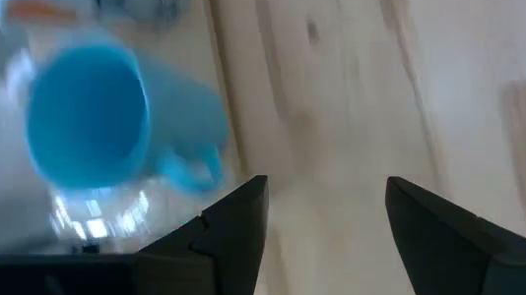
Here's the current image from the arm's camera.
The lateral move that lines the hand up with the light blue cup @ <126, 121> is 0.132m left.
The camera sees the light blue cup @ <126, 121> at a depth of 0.223m.
